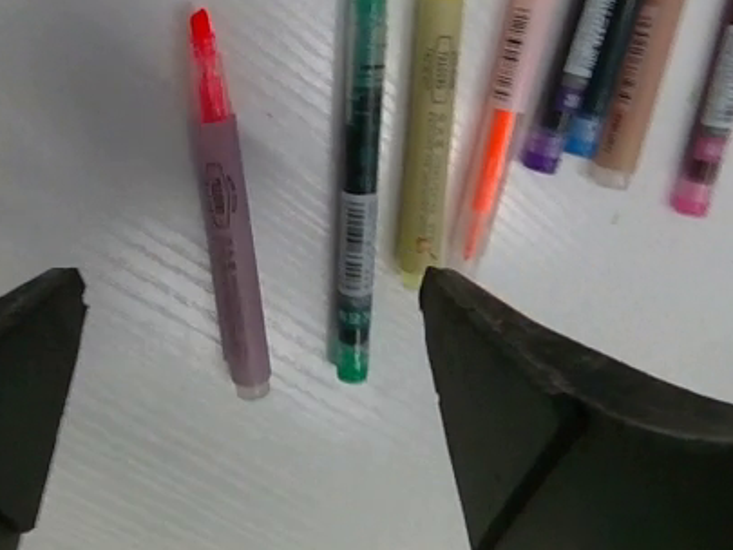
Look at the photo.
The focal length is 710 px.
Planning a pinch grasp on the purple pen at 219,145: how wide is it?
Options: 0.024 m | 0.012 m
0.012 m
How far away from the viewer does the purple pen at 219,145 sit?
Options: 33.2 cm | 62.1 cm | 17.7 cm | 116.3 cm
17.7 cm
